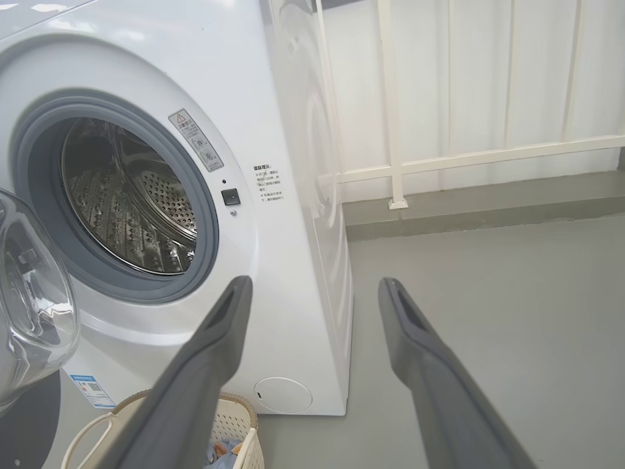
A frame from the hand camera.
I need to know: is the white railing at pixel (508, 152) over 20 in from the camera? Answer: Yes.
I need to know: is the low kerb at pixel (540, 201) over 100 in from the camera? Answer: No.
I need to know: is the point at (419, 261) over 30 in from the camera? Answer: Yes.
